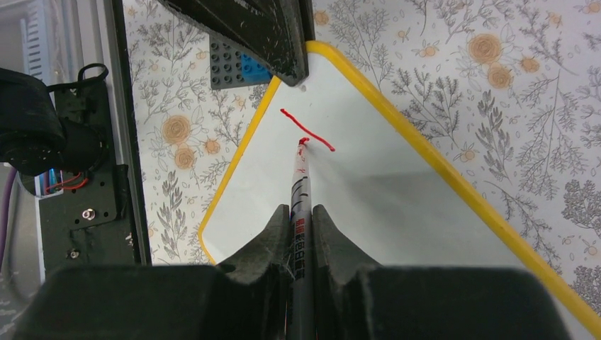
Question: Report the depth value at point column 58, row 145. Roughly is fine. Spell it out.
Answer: three hundred fifteen millimetres

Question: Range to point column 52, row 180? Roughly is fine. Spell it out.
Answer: four hundred five millimetres

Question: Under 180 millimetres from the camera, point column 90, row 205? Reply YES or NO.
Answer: NO

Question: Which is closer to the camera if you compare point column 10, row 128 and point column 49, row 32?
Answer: point column 10, row 128

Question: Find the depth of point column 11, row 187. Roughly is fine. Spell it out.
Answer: four hundred nine millimetres

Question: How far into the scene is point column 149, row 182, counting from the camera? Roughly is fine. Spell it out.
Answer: three hundred ninety-five millimetres

